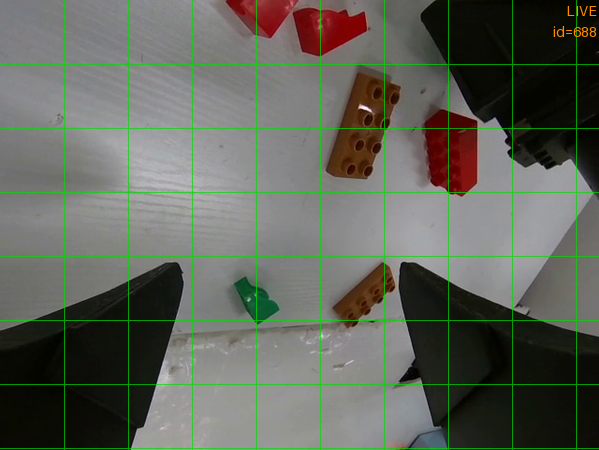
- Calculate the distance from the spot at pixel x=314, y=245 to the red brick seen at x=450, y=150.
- 122 millimetres
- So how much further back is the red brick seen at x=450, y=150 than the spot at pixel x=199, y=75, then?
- 103 millimetres
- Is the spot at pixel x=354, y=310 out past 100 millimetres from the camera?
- Yes
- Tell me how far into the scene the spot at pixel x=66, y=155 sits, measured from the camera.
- 152 millimetres
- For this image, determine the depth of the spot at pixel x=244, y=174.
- 207 millimetres
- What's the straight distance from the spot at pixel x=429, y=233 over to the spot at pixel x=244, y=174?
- 224 millimetres
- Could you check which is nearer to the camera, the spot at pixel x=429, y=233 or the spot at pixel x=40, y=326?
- The spot at pixel x=40, y=326
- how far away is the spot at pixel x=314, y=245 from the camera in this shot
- 271 millimetres
